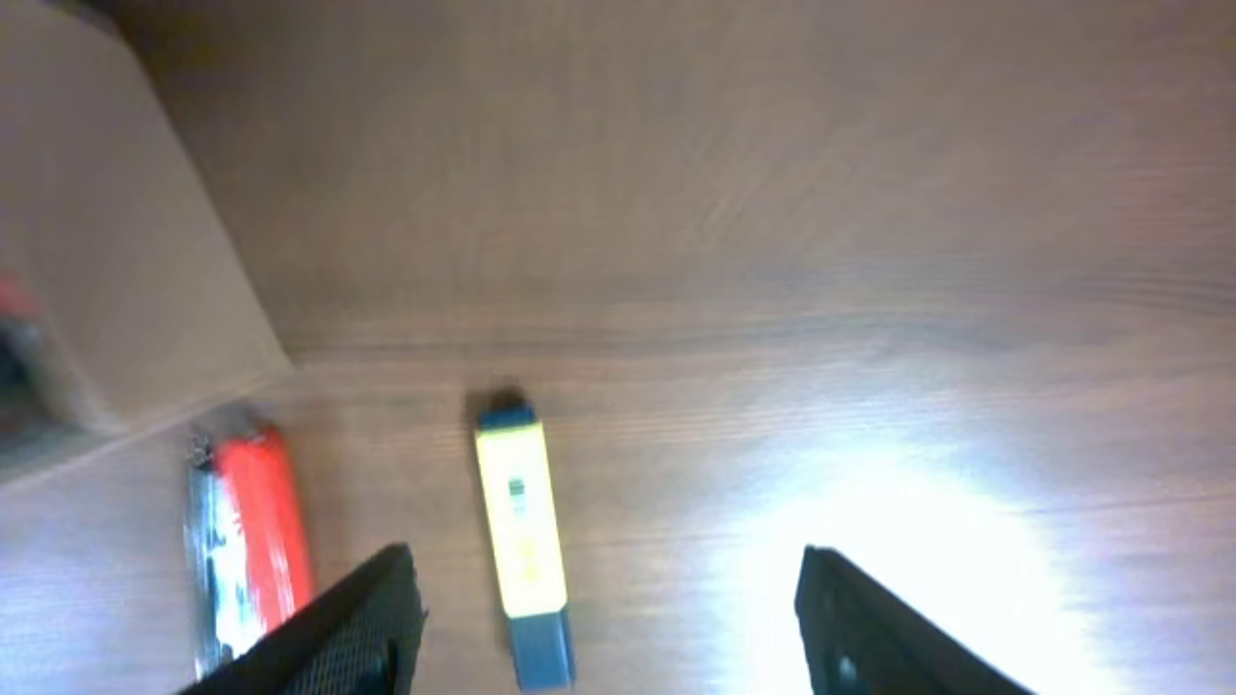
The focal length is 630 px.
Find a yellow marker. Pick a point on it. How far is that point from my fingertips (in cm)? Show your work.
Where the fingertips would meet: pixel (611, 575), depth ≈ 9.5 cm
Yellow marker: pixel (512, 456), depth ≈ 24.2 cm
Ahead = object depth - fingertip depth = 24.2 - 9.5 = 14.7 cm
Right of the fingertips ≈ -3.8 cm
Down from the fingertips ≈ 0.8 cm
Straight-line distance = √(ahead² + right² + down²) = √(14.7² + (-3.8)² + 0.8²) = 15.2 cm
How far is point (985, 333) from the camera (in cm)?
26.2
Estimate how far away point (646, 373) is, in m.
0.26
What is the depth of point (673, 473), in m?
0.26
